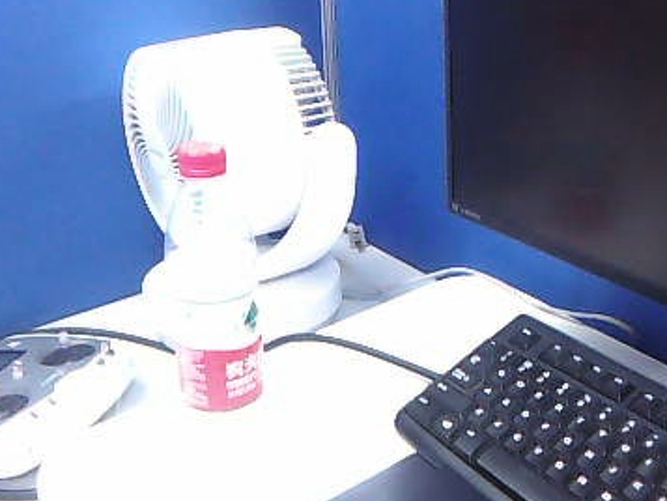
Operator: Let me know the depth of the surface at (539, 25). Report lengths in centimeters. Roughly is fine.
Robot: 55 centimeters.
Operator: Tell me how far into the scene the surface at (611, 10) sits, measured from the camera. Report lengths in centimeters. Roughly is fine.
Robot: 50 centimeters.
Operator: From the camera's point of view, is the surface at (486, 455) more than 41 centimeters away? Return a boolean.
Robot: True
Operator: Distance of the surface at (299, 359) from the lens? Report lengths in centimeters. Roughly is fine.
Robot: 73 centimeters.
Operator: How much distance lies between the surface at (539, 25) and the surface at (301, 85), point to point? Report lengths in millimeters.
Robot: 289 millimeters.
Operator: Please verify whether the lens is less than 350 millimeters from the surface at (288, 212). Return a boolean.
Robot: False
